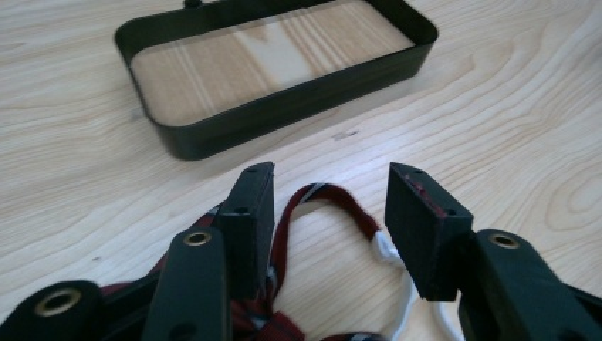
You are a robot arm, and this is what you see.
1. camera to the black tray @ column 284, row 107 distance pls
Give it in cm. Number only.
17.8
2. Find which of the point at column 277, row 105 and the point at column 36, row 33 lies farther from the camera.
point at column 36, row 33
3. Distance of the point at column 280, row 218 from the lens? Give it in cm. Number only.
16.3
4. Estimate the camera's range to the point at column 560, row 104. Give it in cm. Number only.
22.9
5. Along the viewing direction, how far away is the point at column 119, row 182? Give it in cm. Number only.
16.6
